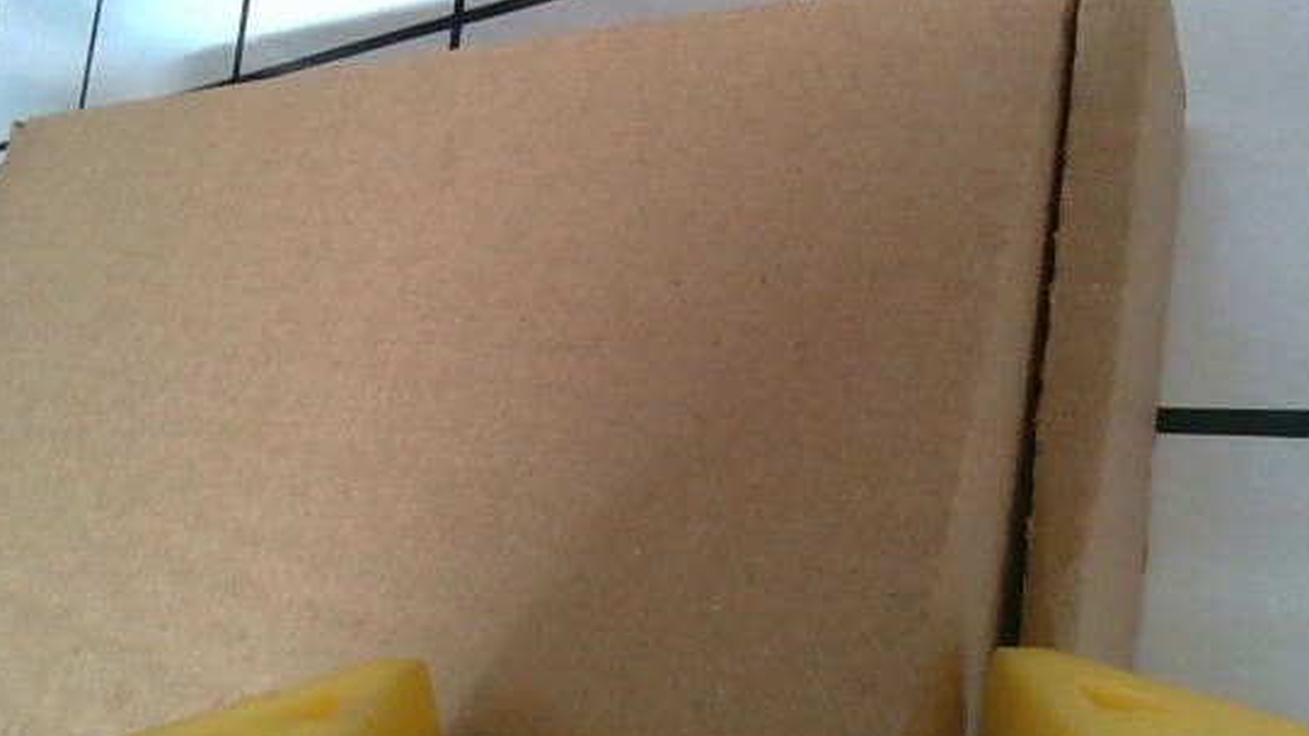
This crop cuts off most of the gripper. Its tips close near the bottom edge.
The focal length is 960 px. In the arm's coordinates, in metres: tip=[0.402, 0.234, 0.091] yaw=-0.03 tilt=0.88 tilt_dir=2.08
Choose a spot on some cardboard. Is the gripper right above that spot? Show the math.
Cardboard: pixel (586, 371)
Going straight down, the gripper lands at: (709, 704)
Error right in the image ≈ -0.020 m
Error up in the image ≈ 0.037 m
Image right, in the arm's axes = (cos(yaw), sin(yaw)) = (cos(-0.03), sin(-0.03)) = (1.000, -0.030)
Image up, in the arm's axes = (-sin(yaw), cos(yaw)) = (0.030, 1.000)
Move = error right × image right + error up × image up = -0.020 × (1.000, -0.030) + 0.037 × (0.030, 1.000) = (-0.019, 0.038) m
New position = tip + move = (0.402, 0.234) + (-0.019, 0.038) = (0.383, 0.272) m
Distance to move = √((-0.019)² + 0.038²) = 0.042 m
Lined up (within 0.02 m)? 0.042 ≥ 0.02, so no
